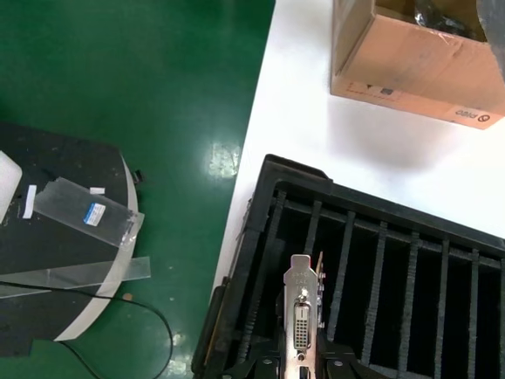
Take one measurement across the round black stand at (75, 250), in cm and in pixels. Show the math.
Physical span ~ 52.1 cm
Edges: (75, 138), (75, 338)
Span in the image = 338 - 138 = 200 px
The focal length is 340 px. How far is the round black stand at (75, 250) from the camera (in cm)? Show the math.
Distance = focal length * physical span / span in the image = 340 * 52.1 / 200 = 88.6 cm
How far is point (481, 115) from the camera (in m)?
0.59
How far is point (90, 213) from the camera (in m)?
0.86
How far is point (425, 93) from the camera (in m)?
0.56
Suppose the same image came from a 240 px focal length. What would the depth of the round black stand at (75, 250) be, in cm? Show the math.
Distance = focal length * physical span / span in the image = 240 * 52.1 / 200 = 62.5 cm
